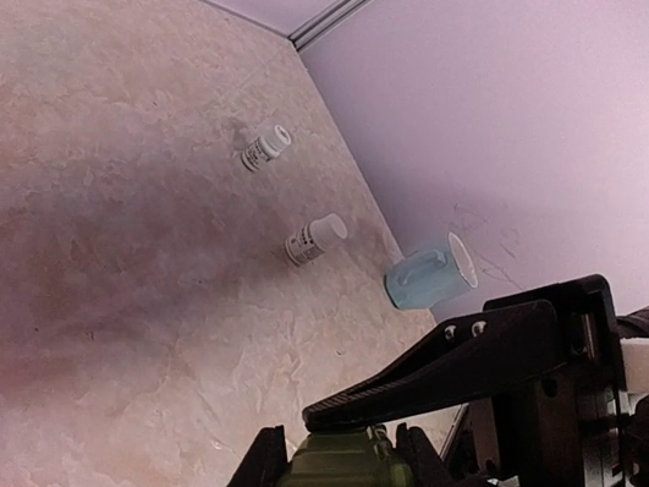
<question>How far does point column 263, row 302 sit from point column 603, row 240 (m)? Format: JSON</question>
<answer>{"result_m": 0.575}</answer>
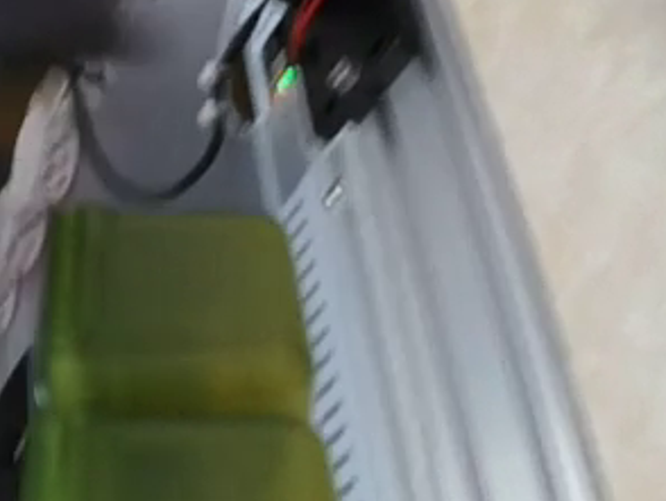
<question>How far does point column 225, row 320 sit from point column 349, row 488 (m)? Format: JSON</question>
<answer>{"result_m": 0.336}</answer>
